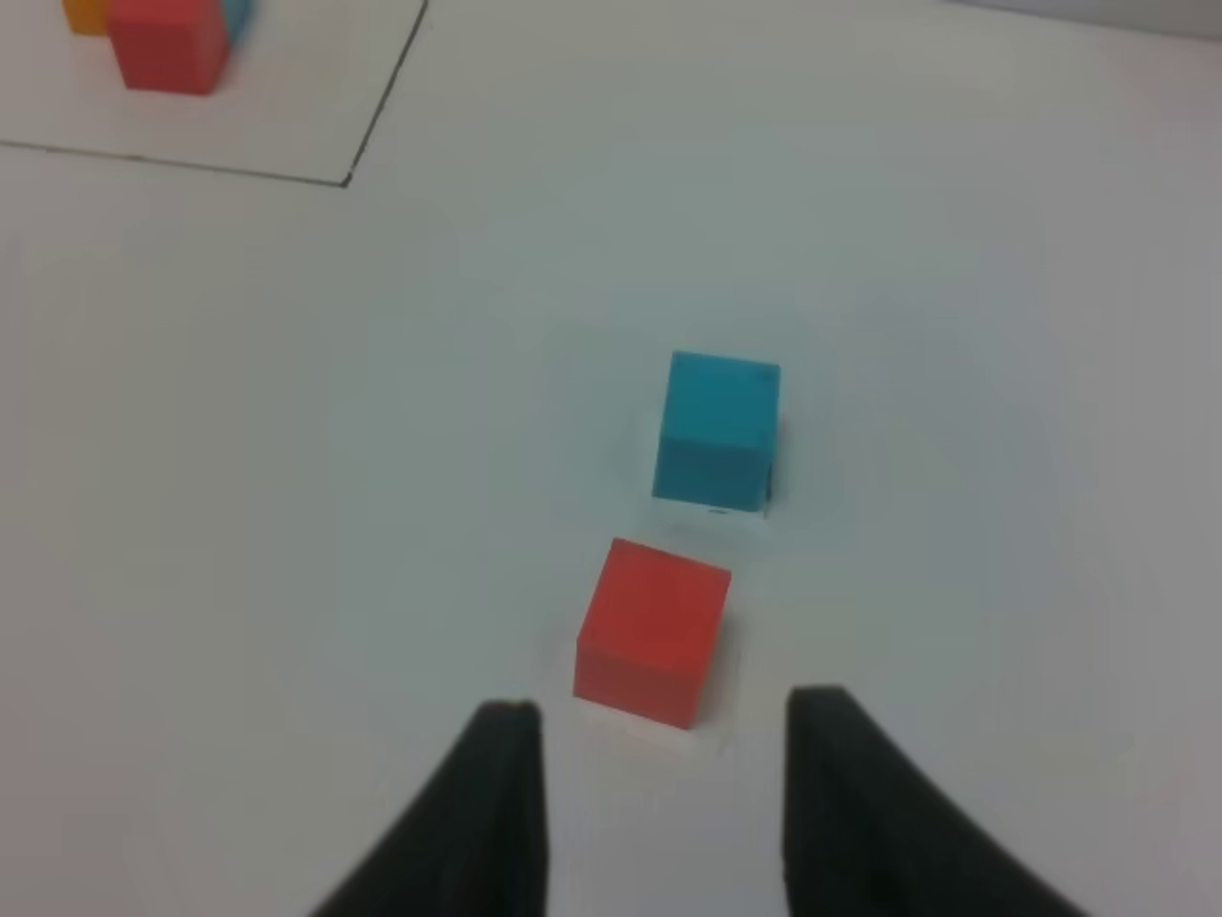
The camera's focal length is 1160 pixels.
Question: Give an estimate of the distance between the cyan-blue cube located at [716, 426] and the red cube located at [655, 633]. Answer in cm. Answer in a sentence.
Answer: The real-world distance between the cyan-blue cube located at [716, 426] and the red cube located at [655, 633] is approximately 8.5 centimeters.

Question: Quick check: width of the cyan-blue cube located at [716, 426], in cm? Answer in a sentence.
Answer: Edge to edge, the cyan-blue cube located at [716, 426] spans 4.2 centimeters.

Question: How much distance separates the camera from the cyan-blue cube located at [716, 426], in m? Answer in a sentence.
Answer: From the lens, the cyan-blue cube located at [716, 426] is about 0.411 meters away.

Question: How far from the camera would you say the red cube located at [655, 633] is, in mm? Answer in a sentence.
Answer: In this image, the depth of the red cube located at [655, 633] is roughly 363 millimeters.

